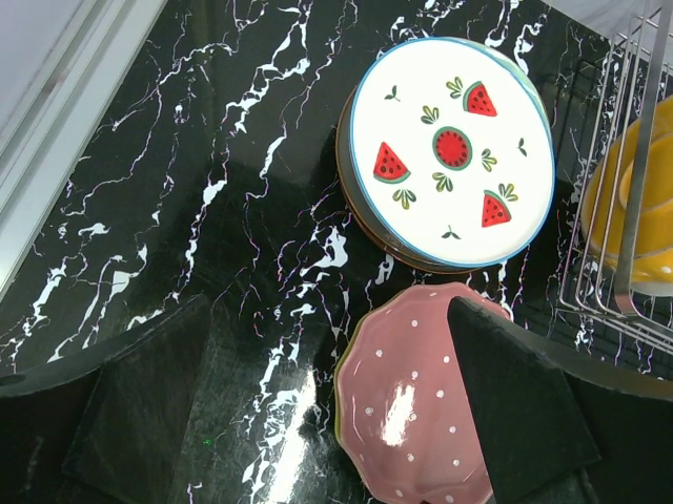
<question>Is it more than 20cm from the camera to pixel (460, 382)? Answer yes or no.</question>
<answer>yes</answer>
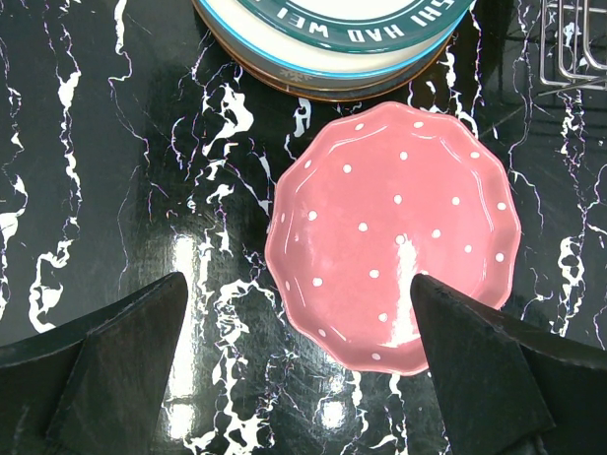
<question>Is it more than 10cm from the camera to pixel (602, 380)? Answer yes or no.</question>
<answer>no</answer>
